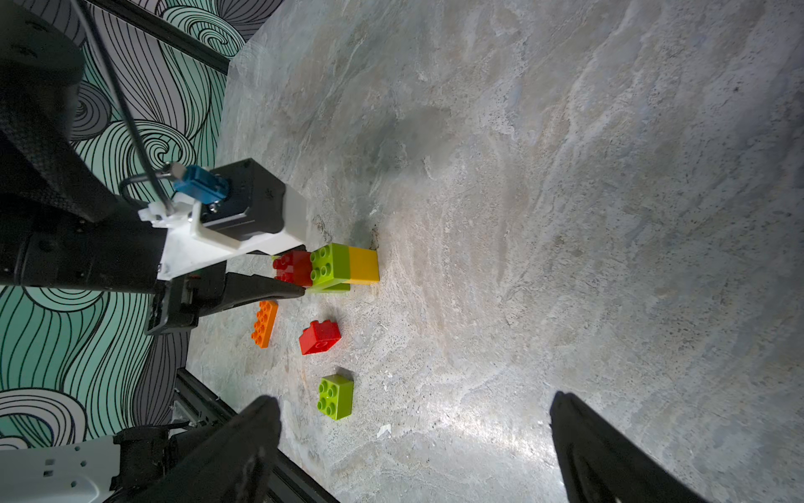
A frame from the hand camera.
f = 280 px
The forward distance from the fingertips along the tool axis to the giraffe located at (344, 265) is 166 millimeters.
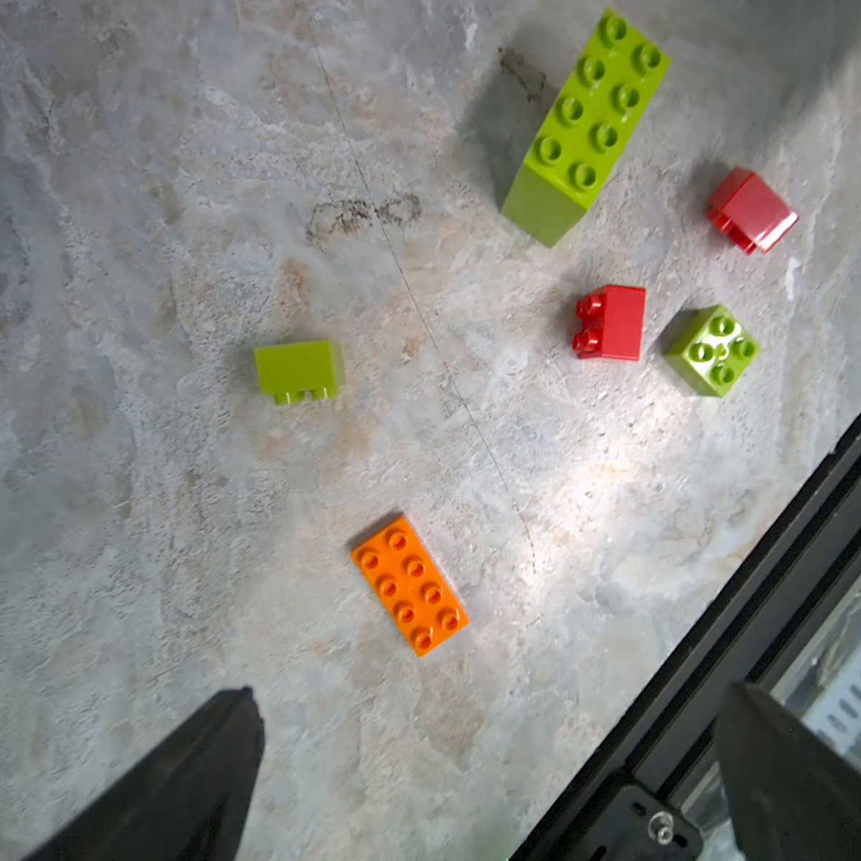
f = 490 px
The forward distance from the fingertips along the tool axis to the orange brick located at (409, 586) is 127 millimeters.
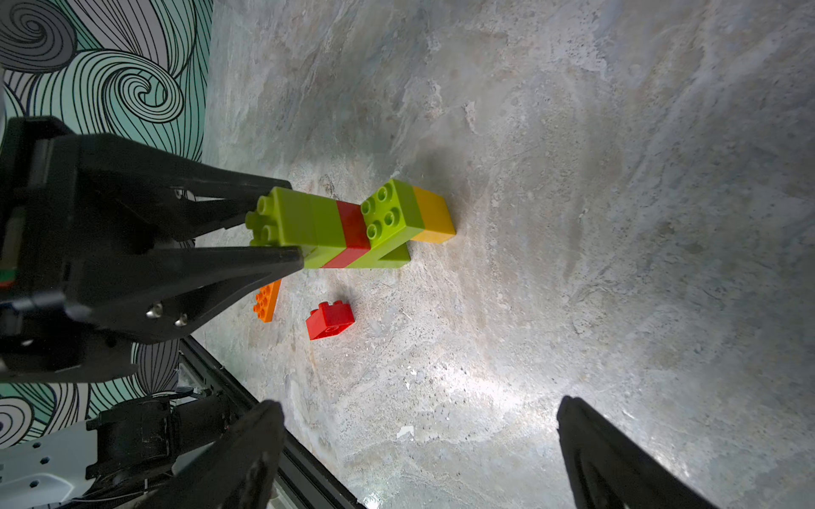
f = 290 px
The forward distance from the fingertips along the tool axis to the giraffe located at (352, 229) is 111 millimeters.
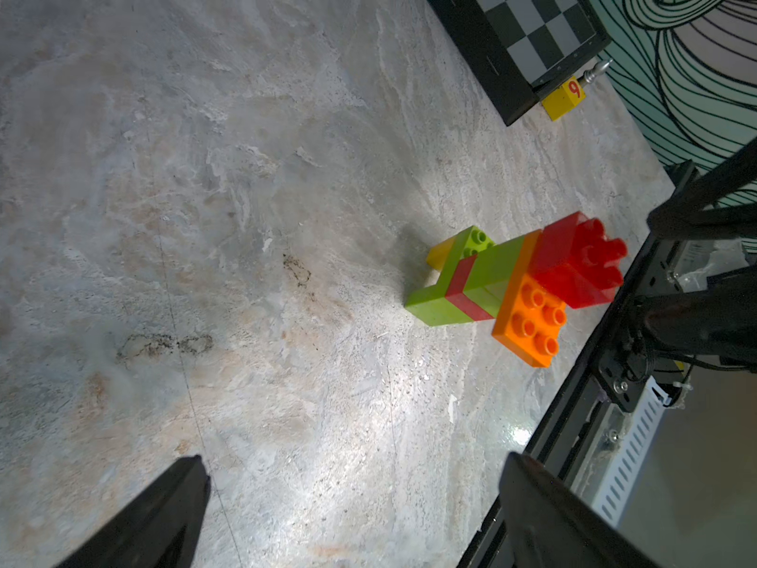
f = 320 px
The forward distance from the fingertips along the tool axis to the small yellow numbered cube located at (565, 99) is 360 millimeters.
